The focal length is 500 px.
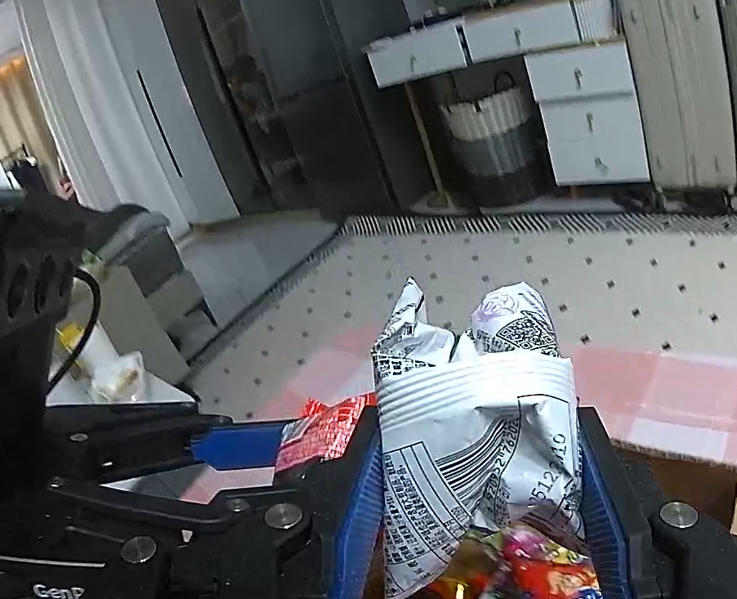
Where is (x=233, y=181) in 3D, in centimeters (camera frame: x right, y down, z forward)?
(-108.7, -90.2, 379.0)

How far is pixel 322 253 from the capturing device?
279.6cm

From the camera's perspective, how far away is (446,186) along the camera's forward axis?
2.689 m

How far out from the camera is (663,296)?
1.262 meters

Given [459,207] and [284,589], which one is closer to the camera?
[284,589]

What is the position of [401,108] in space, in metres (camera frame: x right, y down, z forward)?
(0.150, -1.041, 2.617)

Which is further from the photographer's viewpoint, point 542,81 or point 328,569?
point 542,81

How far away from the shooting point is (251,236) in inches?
141.97

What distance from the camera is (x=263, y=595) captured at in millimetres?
61

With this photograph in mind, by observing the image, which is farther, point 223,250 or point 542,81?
point 223,250

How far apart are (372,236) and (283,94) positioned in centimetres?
105.9

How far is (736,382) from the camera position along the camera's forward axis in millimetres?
365

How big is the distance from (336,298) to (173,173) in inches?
98.11

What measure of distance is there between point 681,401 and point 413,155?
250.5 cm

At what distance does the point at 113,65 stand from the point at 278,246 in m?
2.260

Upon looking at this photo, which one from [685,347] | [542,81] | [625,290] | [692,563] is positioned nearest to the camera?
[692,563]

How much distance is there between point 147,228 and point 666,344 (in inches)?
82.22

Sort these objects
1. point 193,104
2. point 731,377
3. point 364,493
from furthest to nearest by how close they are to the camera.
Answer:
point 193,104, point 731,377, point 364,493

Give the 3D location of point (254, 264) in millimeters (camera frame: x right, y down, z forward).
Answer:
(-715, -214, 3078)

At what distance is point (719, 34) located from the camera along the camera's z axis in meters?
1.205

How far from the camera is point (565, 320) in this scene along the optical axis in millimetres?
1385

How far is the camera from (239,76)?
3.075 m

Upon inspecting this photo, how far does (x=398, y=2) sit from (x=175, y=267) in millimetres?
1890
